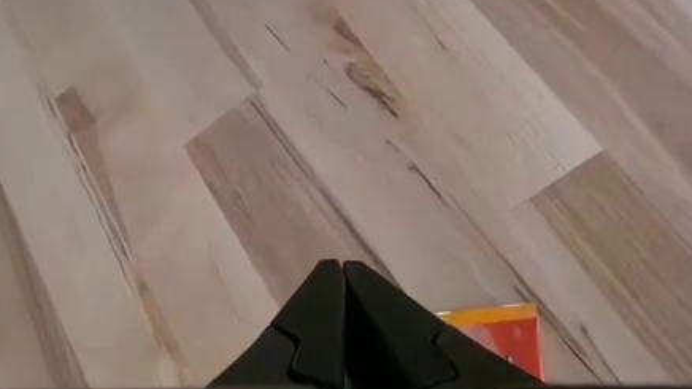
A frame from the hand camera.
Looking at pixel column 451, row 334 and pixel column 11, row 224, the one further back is pixel column 11, row 224.
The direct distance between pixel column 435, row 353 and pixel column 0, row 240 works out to 23.7 cm.
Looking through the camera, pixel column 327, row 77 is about 21.5 cm away.
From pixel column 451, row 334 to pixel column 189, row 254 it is 15.9 cm.
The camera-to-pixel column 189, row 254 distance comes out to 21.0 cm.
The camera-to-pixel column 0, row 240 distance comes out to 22.7 cm.
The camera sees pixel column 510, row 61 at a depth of 20.3 cm.
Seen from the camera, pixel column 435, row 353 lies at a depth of 6.7 cm.
